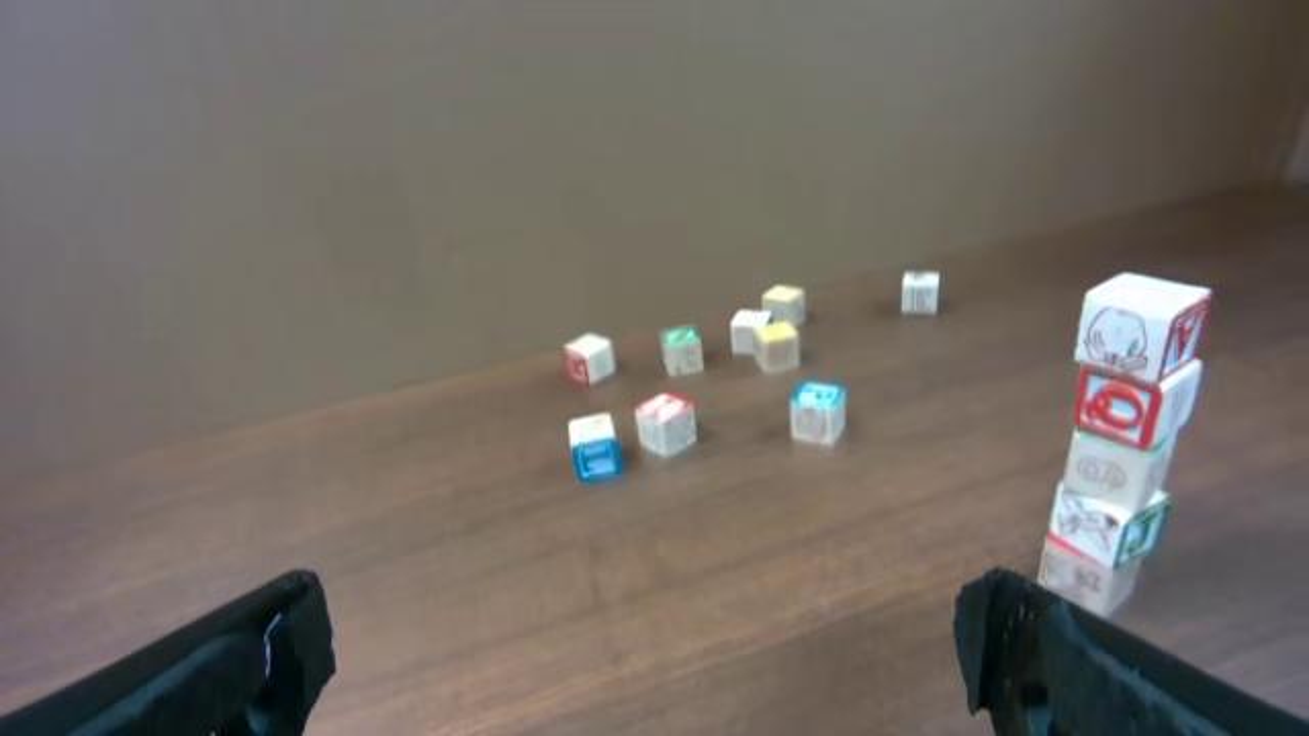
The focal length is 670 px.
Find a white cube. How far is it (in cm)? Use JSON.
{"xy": [1142, 309], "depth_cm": 23.7}
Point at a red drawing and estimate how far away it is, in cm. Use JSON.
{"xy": [1115, 340], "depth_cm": 24.9}
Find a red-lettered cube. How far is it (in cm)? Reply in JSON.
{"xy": [1134, 411], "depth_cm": 25.2}
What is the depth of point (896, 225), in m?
0.689
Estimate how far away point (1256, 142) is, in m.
0.784
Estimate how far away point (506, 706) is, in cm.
29.6
